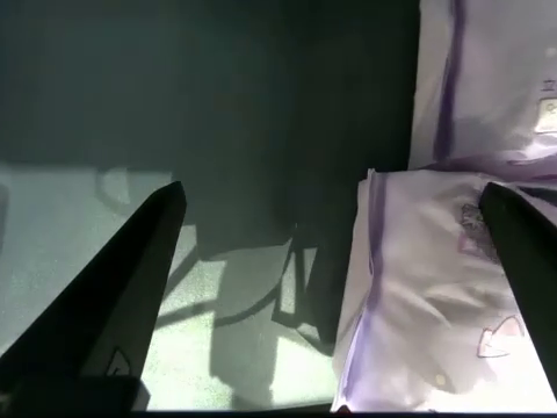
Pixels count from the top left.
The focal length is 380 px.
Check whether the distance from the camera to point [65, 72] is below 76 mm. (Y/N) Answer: N.
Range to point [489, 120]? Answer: 133 mm.
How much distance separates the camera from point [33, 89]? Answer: 180 mm.
